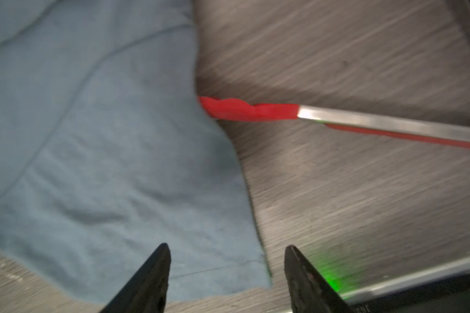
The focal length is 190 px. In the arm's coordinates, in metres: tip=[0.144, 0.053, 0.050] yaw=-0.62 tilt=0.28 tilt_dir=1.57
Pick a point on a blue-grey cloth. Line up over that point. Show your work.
Blue-grey cloth: pixel (106, 168)
Where the gripper would land: (235, 209)
Error right in the image ≈ -0.092 m
Error up in the image ≈ 0.026 m
Image right, in the arm's axes = (cos(yaw), sin(yaw)) = (cos(-0.62), sin(-0.62)) = (0.814, -0.581)
Image up, in the arm's axes = (-sin(yaw), cos(yaw)) = (0.581, 0.814)
Move = error right × image right + error up × image up = -0.092 × (0.814, -0.581) + 0.026 × (0.581, 0.814) = (-0.060, 0.075) m
New position = tip + move = (0.144, 0.053) + (-0.060, 0.075) = (0.084, 0.128) m
Length of the move = √((-0.060)² + 0.075²) = 0.096 m
Already lined up (within 0.02 m)? 0.096 ≥ 0.02, so no
